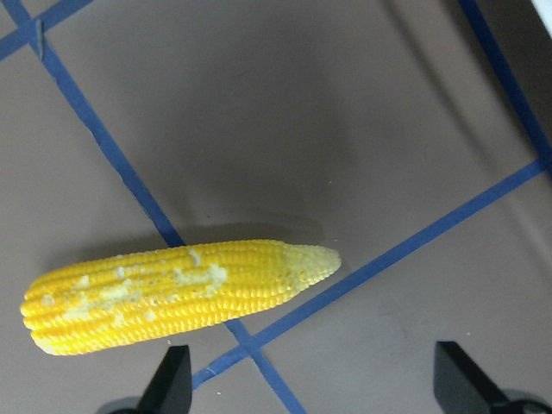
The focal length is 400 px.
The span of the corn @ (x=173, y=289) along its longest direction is 18.4 cm.
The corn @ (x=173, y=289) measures 4.8 cm across.
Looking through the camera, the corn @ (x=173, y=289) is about 22.2 cm away.
